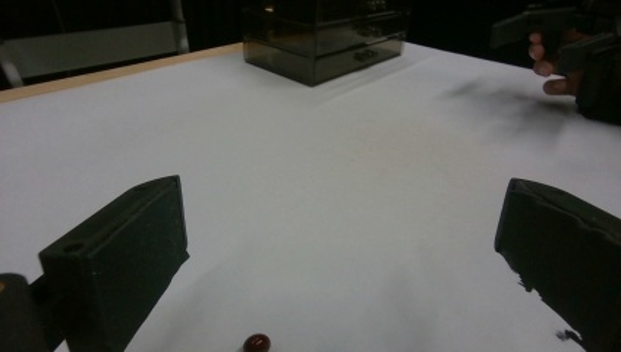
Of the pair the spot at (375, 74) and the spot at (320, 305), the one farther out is the spot at (375, 74).
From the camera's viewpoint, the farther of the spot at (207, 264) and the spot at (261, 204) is the spot at (261, 204).
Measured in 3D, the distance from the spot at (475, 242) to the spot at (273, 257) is 13cm.
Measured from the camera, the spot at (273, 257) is 18cm away.
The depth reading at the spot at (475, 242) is 20cm.
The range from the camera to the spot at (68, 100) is 33cm.
